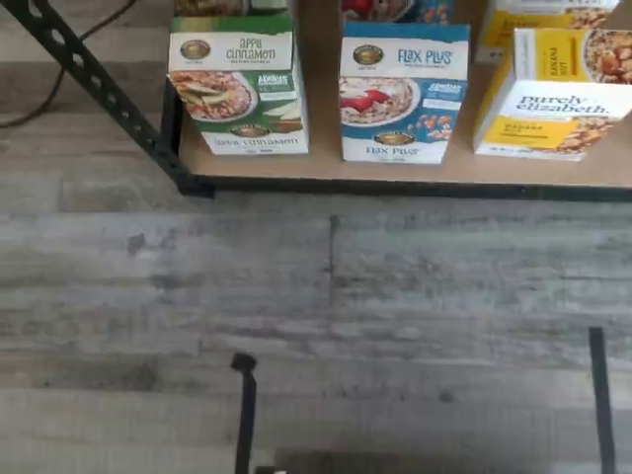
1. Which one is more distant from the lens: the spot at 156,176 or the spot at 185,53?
I'd go with the spot at 156,176.
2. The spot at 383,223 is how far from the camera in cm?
Approximately 83.0 cm.
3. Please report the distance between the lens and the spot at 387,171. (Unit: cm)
76.5 cm or so.
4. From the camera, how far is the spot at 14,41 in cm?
The camera is 92.8 cm from the spot at 14,41.
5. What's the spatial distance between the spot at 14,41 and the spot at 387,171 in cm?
The distance is about 62.6 cm.
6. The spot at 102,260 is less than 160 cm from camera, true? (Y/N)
Y
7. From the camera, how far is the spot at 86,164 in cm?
Maybe 87.9 cm.
